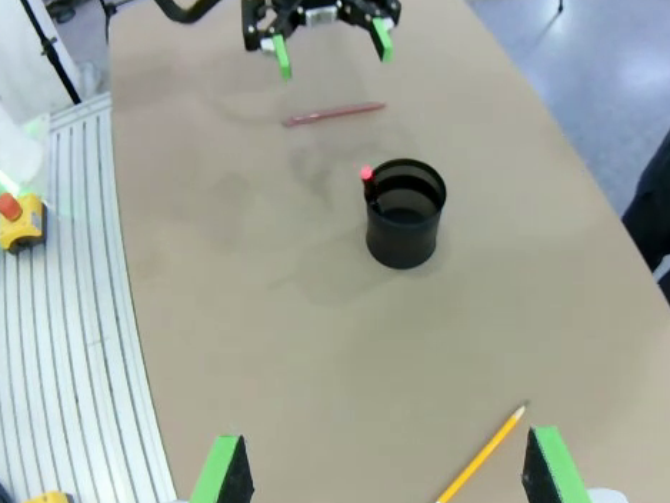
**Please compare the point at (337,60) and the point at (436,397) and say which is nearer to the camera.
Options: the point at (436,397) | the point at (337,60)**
the point at (436,397)

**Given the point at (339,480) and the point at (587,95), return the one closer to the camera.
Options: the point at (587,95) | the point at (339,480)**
the point at (339,480)

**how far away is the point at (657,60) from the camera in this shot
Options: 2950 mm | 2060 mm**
2060 mm

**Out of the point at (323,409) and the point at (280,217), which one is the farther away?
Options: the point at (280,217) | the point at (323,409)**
the point at (280,217)

